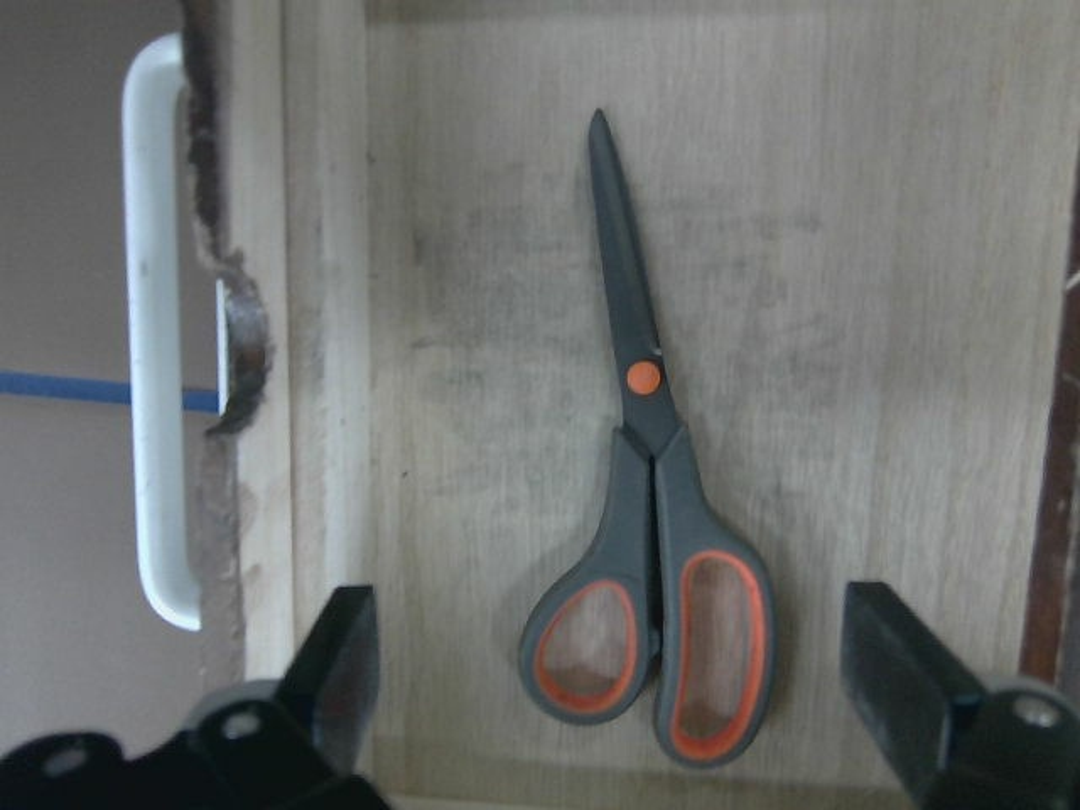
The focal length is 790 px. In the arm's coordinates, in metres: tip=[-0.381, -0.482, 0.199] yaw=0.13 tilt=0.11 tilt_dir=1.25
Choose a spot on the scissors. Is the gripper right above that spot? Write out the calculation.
Scissors: pixel (665, 583)
Going straight down, the gripper lands at: (585, 496)
Offset right in the picture ≈ 0.022 m
Offset up in the picture ≈ -0.023 m
Picture right, in the arm's axes = (cos(yaw), sin(yaw)) = (cos(0.13), sin(0.13)) = (0.992, 0.130)
Picture up, in the arm's axes = (-sin(yaw), cos(yaw)) = (-0.130, 0.992)
Move = offset right · picture right + offset up · picture up = 0.022 · (0.992, 0.130) + (-0.023) · (-0.130, 0.992) = (0.025, -0.020) m
New position = tip + move = (-0.381, -0.482) + (0.025, -0.020) = (-0.356, -0.502) m
Length of the move = √(0.025² + (-0.020)²) = 0.032 m
Lined up (within 0.02 m)? 0.032 ≥ 0.02, so no
